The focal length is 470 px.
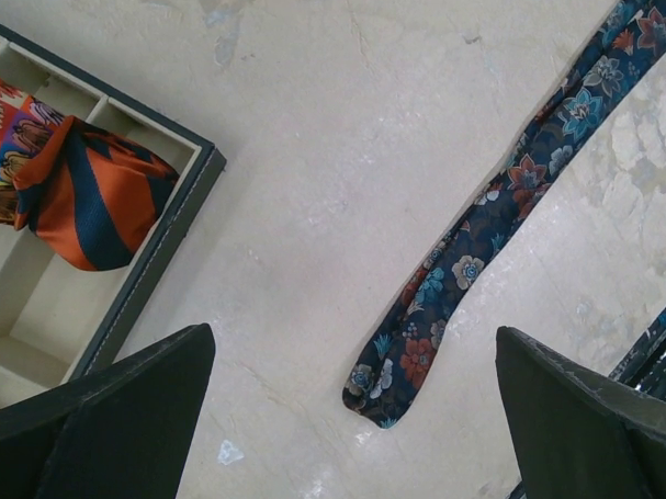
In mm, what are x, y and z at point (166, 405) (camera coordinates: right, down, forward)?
(-40, 38, 117)

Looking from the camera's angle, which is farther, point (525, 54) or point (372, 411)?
point (525, 54)

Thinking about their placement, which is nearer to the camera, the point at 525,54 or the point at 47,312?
the point at 47,312

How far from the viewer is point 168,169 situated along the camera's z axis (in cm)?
28.9

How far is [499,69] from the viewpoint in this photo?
0.344 meters

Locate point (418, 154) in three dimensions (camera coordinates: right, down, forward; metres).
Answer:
(0.063, -0.069, 0.340)

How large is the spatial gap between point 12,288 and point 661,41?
0.480 metres

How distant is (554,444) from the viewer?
9.5 cm

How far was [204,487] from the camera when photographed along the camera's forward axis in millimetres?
329

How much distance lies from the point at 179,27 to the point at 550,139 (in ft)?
0.887

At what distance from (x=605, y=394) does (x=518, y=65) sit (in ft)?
1.055

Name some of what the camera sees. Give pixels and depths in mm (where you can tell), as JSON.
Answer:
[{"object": "compartment box", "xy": [162, 248], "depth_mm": 298}, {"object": "orange-and-navy coiled tie", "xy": [91, 204]}]

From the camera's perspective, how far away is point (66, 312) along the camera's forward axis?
1.052 feet

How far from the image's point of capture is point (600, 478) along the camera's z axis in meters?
0.075

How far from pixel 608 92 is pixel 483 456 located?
28.8 cm

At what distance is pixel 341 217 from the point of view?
1.104ft

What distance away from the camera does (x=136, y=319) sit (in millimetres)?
328
